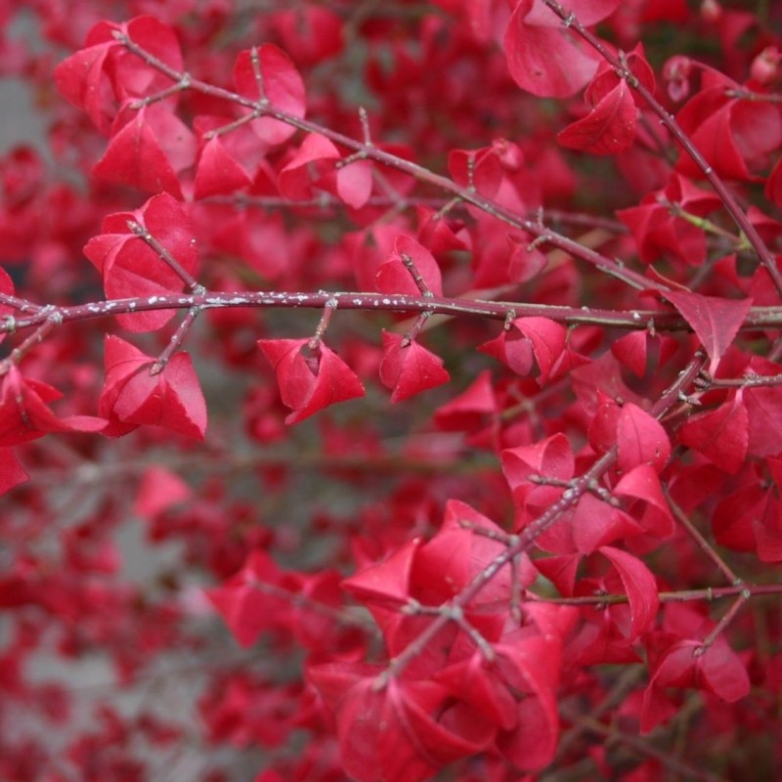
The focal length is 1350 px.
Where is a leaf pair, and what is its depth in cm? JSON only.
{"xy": [143, 259], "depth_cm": 43.6}
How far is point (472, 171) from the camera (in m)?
0.496
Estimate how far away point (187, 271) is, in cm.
44.8
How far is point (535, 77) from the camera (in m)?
0.487
